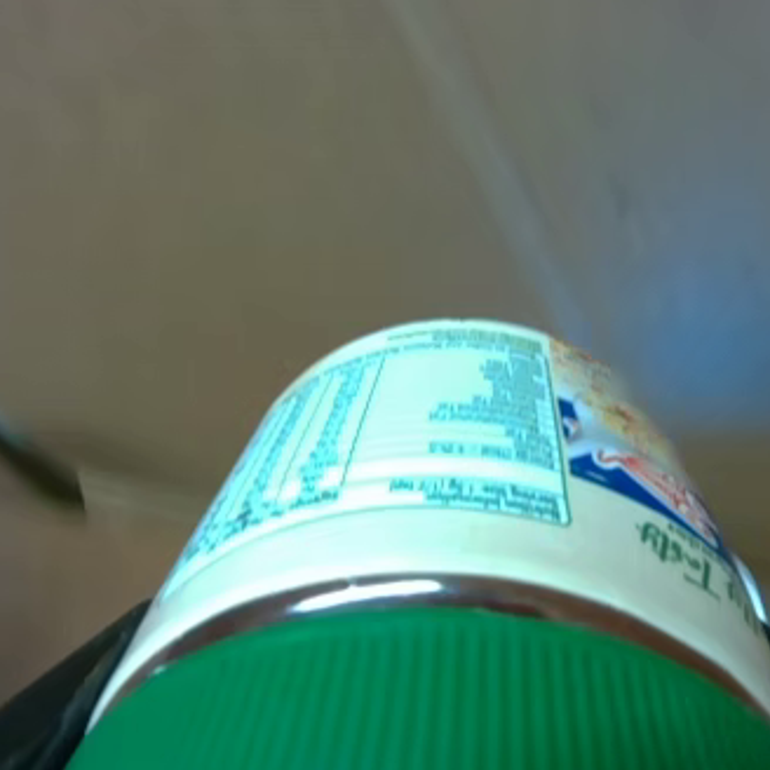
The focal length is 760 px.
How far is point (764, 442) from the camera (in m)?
0.29
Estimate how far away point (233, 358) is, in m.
0.42
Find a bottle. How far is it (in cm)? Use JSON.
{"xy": [451, 616], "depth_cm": 5.9}
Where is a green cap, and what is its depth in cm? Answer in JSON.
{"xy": [400, 698], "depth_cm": 5.4}
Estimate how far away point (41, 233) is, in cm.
40.1
